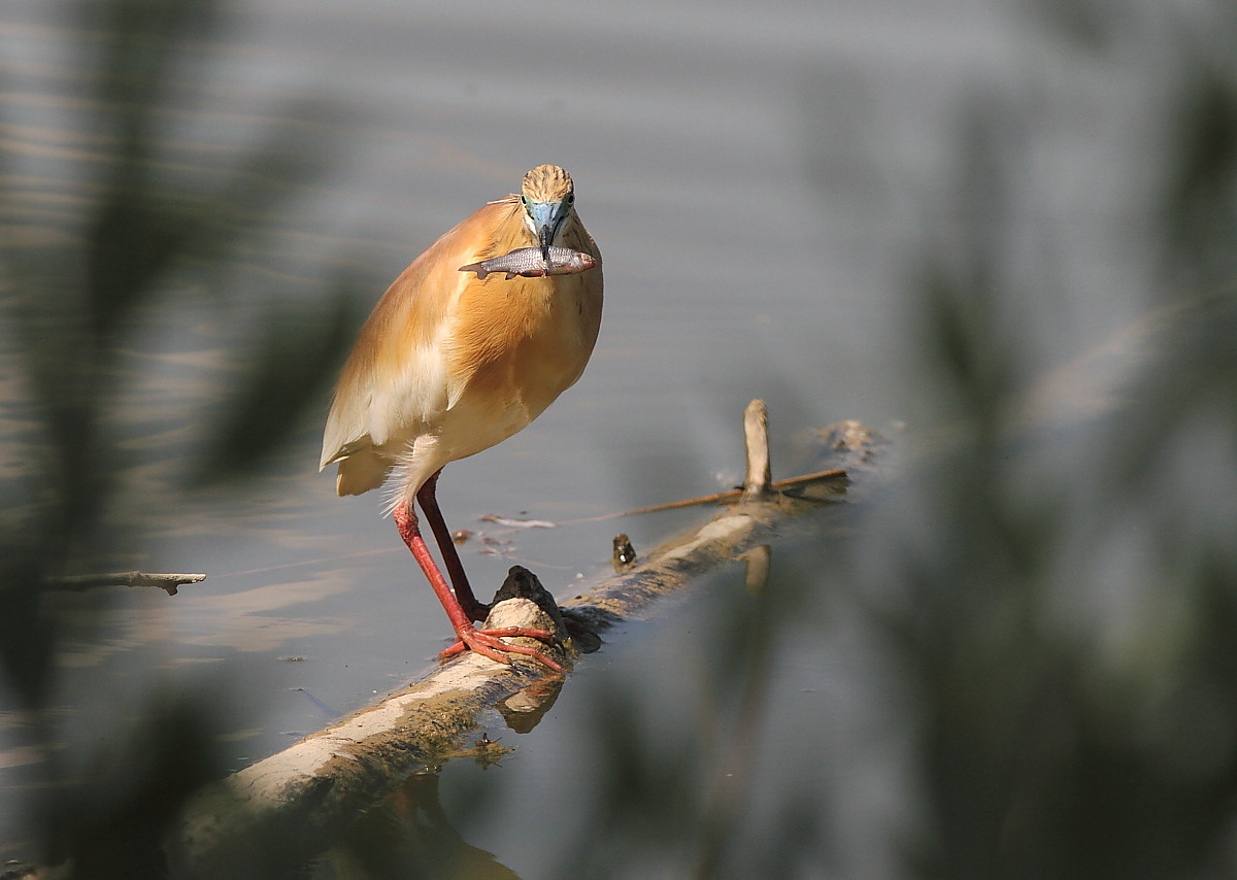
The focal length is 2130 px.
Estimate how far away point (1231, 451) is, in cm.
73.7
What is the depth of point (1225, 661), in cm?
73.7
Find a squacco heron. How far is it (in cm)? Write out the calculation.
Pixel: (463, 372)
Endpoints: (444, 654), (533, 168)
Span in the image = √((533 − 444)² + (654 − 168)²) = 494 px
Real span ≈ 33.2 cm
Distance from the camera = focal length × real span / span in the image = 2130 × 33.2 / 494 = 143.1 cm
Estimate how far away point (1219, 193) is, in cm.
74.6
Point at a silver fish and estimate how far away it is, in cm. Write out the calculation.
Pixel: (533, 264)
Endpoints: (460, 267), (595, 260)
Span in the image = √((595 − 460)² + (267 − 260)²) = 135 px
Real span ≈ 8.2 cm
Distance from the camera = focal length × real span / span in the image = 2130 × 8.2 / 135 = 129.4 cm
